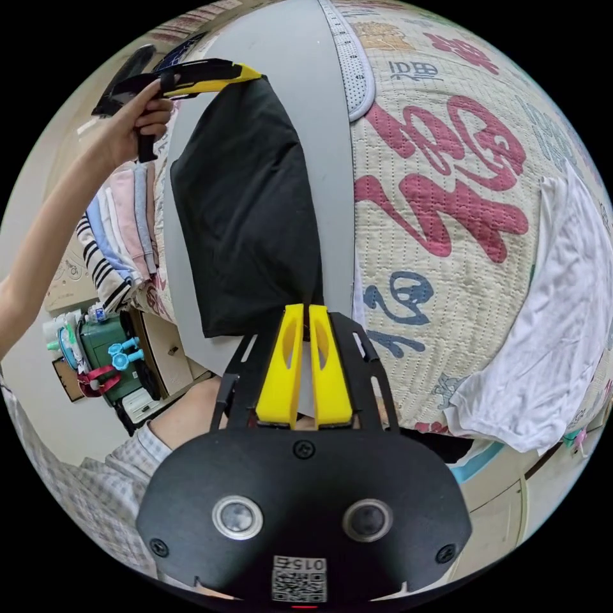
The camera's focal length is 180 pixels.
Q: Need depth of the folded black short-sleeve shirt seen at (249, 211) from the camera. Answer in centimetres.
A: about 26.3 cm
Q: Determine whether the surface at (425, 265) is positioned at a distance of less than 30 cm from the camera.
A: yes
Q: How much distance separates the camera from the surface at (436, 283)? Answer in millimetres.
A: about 215 mm
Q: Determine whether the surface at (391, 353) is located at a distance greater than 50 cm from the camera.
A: no
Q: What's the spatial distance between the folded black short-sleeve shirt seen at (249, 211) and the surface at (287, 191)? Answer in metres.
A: about 0.076 m
